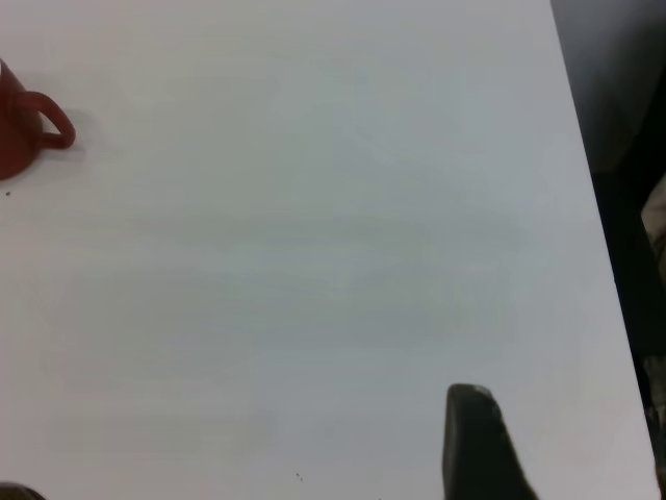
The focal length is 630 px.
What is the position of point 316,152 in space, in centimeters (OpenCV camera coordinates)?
(-1.0, -9.5, 58.7)

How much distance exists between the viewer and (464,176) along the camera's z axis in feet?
1.877

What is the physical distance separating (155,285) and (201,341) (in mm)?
64

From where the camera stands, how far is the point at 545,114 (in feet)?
1.993

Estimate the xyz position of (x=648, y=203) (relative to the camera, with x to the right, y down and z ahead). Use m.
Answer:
(0.462, -0.074, 0.919)

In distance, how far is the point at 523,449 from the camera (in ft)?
1.494

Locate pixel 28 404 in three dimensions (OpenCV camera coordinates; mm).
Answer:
(-221, 111, 473)

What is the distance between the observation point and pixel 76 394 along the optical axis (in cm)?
47.6

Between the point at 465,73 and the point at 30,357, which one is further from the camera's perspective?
the point at 465,73

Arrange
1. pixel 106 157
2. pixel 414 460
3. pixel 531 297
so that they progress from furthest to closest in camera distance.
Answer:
pixel 106 157
pixel 531 297
pixel 414 460

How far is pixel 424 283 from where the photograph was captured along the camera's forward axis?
0.520 m

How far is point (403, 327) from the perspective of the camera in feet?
1.645

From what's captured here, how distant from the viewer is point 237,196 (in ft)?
1.847

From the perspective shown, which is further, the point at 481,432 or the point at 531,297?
the point at 531,297

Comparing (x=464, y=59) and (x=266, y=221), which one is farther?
(x=464, y=59)

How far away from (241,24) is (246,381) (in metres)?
0.388

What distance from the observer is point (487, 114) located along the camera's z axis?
608 mm

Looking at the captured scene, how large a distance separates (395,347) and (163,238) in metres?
0.217

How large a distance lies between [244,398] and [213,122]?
0.890 ft

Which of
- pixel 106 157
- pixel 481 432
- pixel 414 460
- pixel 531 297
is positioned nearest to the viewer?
pixel 481 432

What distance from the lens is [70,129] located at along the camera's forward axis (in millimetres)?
559

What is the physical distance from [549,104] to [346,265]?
0.264 m

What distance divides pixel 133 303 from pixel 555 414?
0.335 metres
